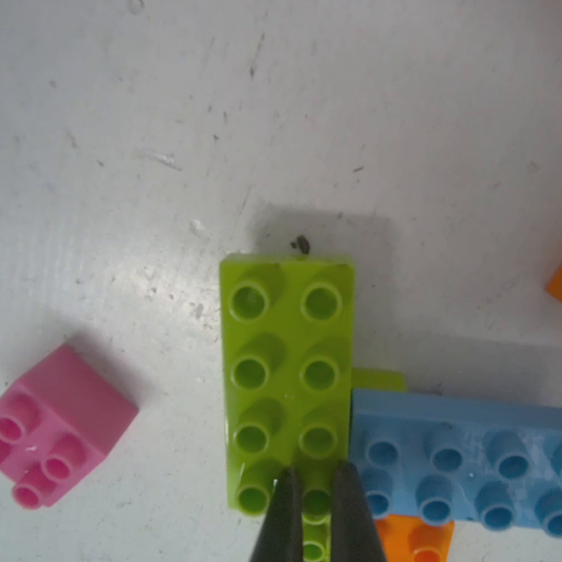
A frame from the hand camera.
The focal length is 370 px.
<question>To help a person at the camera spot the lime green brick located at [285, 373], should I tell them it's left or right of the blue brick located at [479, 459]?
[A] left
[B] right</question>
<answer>[A]</answer>
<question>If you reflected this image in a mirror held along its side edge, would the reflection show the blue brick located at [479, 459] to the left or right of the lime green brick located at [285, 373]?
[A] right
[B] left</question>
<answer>[B]</answer>
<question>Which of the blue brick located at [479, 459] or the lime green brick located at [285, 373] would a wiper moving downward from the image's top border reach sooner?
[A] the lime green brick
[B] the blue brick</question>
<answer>[A]</answer>
